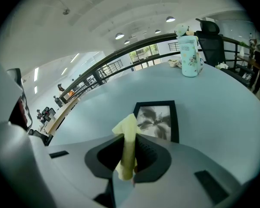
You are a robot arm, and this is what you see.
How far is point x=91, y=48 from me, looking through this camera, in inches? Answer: 103.2 inches
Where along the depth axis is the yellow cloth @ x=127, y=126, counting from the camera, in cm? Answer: 10.1 centimetres
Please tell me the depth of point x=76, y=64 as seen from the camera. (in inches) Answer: 142.6 inches
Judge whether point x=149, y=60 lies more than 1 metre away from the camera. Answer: no
